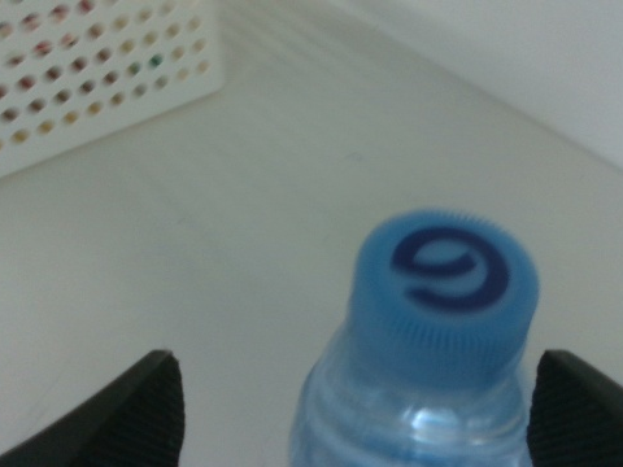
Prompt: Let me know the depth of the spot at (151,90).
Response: 37.9 centimeters

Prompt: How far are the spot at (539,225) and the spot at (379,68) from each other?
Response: 18.4 centimeters

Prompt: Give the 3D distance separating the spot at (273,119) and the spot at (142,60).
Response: 9.1 centimeters

